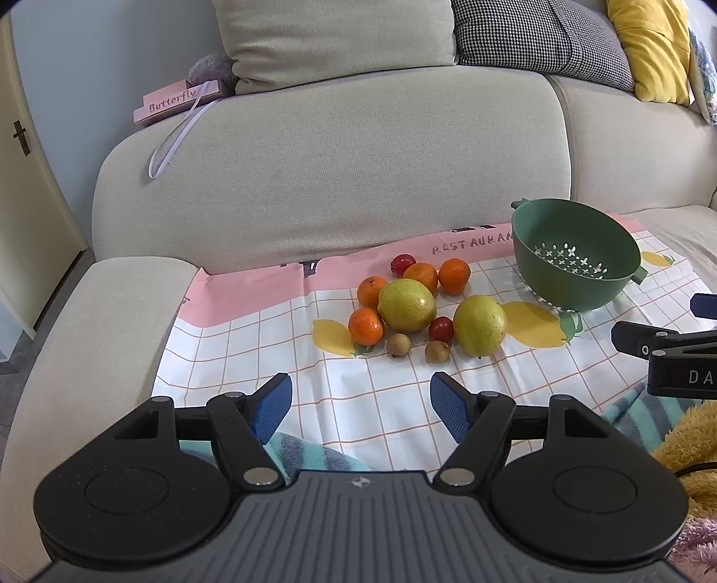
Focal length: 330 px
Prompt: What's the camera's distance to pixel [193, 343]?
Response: 43.4 cm

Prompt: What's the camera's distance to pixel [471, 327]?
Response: 34.3 cm

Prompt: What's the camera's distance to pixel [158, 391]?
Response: 34.0 cm

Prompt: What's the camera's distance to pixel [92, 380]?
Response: 33.3 cm

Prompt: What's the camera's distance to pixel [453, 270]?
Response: 41.8 cm

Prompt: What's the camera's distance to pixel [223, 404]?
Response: 9.1 cm

